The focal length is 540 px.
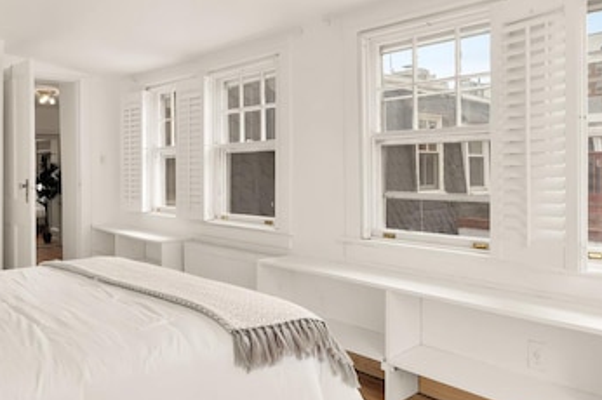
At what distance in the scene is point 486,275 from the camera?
9.80 feet

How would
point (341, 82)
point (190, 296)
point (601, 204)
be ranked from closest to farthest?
point (190, 296)
point (601, 204)
point (341, 82)

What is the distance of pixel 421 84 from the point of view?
3.33 metres

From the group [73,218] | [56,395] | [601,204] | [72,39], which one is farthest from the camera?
[73,218]

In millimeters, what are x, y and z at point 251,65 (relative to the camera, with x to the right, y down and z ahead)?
(-408, -1083, 4249)

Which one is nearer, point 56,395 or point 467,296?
point 56,395

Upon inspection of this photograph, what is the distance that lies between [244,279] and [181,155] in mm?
1384

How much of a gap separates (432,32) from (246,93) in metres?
1.70

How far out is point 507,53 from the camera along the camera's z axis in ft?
9.25

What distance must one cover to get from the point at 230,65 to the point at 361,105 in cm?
138

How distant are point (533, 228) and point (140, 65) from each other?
3.73 metres

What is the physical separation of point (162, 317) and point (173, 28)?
2674 mm

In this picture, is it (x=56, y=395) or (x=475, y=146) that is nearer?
(x=56, y=395)

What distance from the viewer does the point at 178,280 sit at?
2449 mm

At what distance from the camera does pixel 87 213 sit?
5.50 meters

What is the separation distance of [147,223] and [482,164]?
341cm

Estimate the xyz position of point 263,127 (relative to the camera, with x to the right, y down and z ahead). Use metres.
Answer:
(-0.31, -0.58, 4.26)

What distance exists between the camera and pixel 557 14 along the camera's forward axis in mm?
2637

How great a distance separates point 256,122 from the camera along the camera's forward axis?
435cm

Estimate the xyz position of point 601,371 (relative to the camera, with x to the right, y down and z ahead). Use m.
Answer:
(1.35, 0.77, 2.66)

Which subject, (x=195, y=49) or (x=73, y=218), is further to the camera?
(x=73, y=218)

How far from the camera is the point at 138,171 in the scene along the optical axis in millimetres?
5352

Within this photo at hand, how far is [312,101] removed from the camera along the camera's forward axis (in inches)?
148
